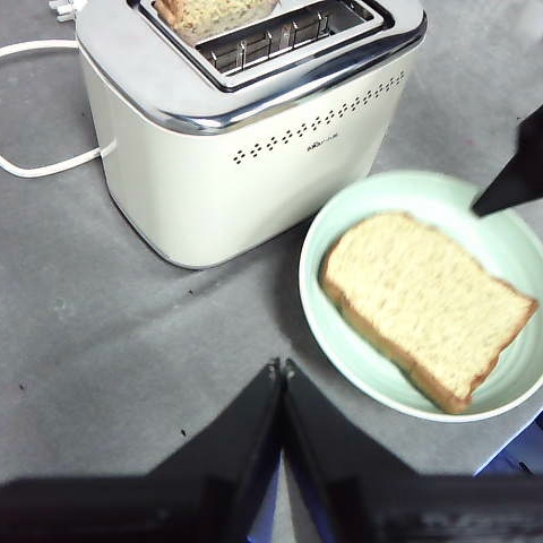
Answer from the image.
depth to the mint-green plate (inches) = 17.3
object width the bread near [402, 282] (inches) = 6.0
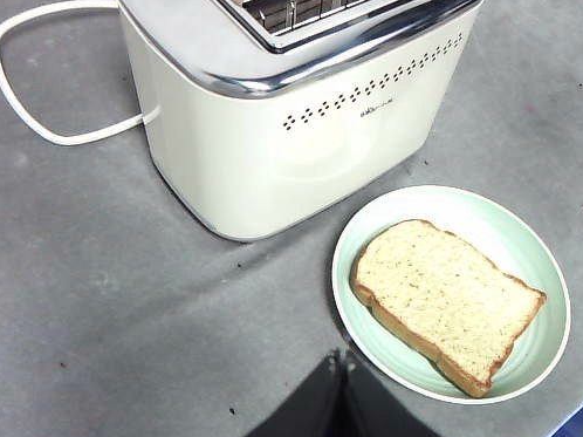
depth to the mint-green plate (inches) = 19.2
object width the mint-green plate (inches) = 7.8
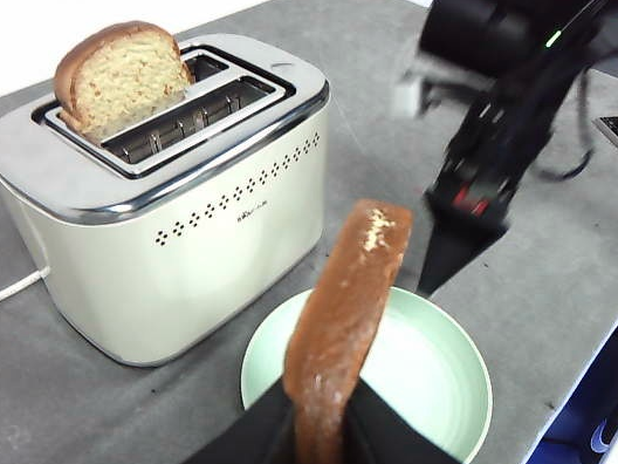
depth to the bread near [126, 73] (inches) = 15.2
